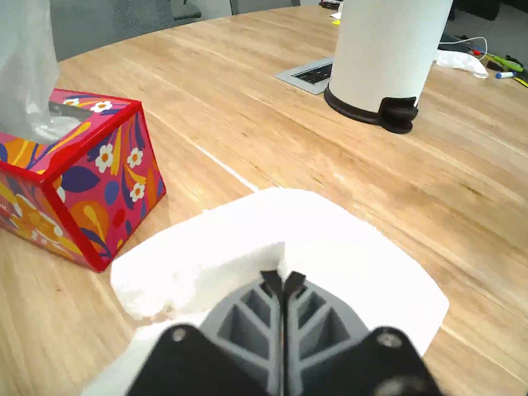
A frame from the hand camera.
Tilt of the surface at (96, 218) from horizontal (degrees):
90 degrees
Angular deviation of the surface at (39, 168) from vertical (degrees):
86 degrees
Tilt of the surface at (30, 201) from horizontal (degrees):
89 degrees
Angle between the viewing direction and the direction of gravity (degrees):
45 degrees
